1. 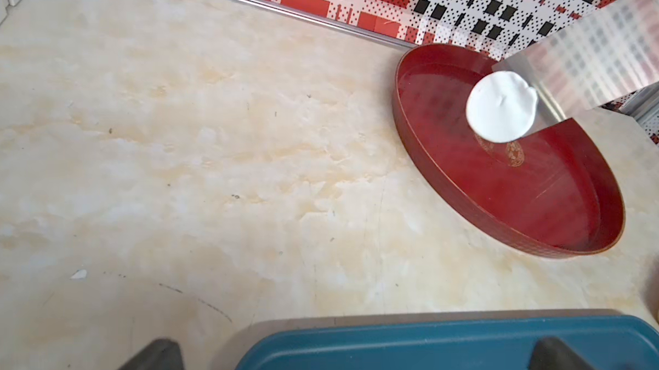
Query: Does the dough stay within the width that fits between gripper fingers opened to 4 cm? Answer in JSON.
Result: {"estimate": false}
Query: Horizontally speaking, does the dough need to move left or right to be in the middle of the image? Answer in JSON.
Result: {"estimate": "left"}
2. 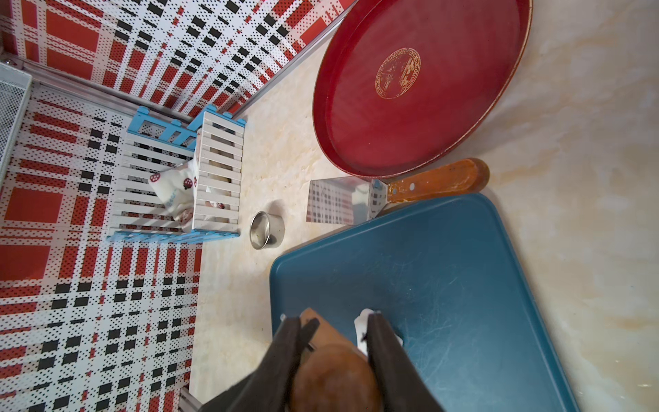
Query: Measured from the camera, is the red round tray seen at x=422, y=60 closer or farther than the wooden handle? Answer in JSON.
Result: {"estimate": "farther"}
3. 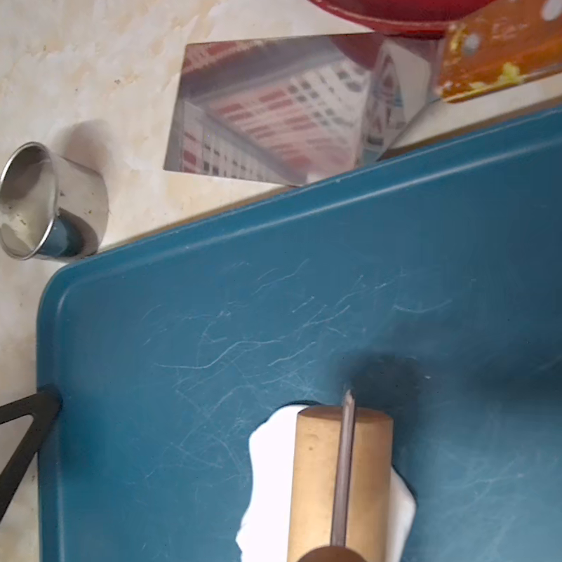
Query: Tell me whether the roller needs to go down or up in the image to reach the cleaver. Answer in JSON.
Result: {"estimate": "up"}
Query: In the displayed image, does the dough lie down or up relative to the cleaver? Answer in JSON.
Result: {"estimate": "down"}
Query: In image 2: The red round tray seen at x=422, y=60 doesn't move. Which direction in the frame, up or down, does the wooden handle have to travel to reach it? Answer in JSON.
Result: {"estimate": "up"}
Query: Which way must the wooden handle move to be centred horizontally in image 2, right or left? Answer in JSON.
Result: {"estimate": "left"}
